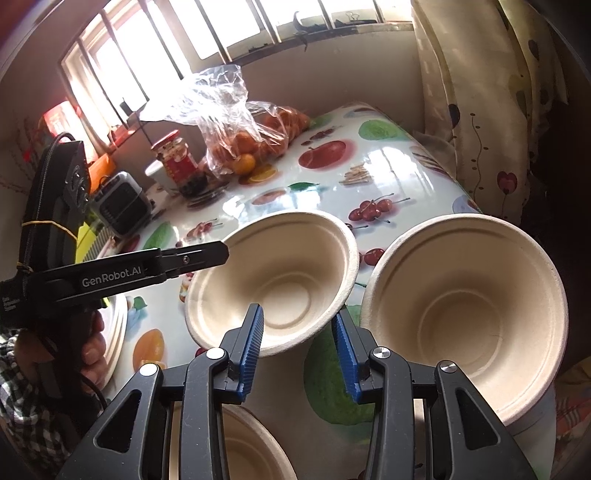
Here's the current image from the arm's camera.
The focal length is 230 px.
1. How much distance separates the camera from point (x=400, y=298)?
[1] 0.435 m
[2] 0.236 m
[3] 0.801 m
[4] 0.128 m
[4]
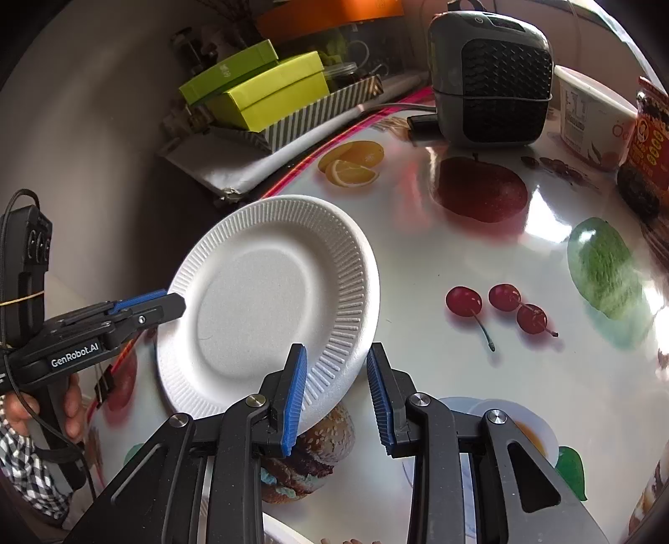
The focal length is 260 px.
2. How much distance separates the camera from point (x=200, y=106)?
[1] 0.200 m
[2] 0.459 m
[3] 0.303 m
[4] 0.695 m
[2]
